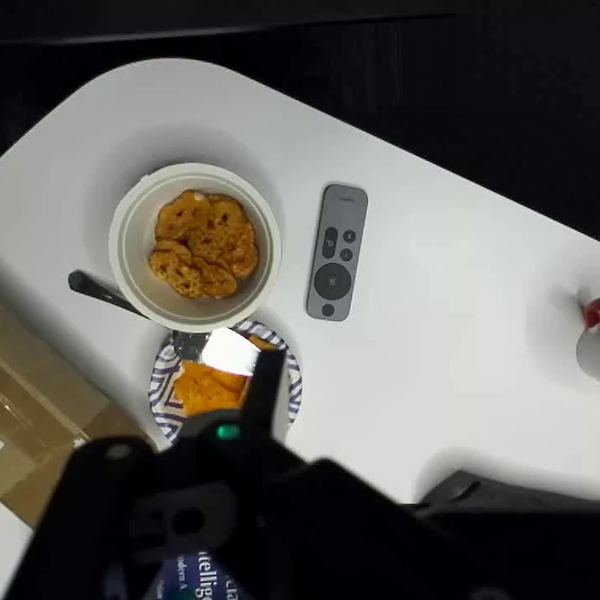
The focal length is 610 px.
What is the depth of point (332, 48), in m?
1.332
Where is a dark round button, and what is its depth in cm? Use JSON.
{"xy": [331, 277], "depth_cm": 63.9}
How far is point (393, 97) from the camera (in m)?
1.370
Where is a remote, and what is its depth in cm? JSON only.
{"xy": [342, 219], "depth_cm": 63.0}
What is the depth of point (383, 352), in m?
0.667
